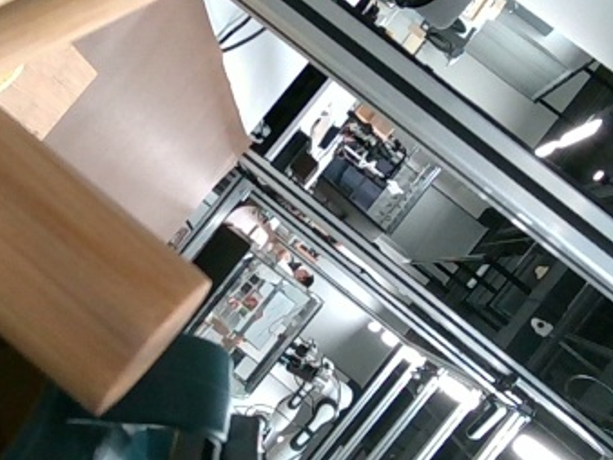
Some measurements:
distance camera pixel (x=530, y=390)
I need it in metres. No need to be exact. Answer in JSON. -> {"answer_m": 1.66}
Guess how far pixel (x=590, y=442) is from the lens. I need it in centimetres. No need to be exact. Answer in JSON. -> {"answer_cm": 160}
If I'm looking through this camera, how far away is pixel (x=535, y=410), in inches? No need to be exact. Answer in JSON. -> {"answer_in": 71}
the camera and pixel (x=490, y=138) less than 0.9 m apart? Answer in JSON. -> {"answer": true}
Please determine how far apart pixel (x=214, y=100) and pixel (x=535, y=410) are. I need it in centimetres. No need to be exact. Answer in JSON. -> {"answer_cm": 115}
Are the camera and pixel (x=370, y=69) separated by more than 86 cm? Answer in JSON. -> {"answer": false}
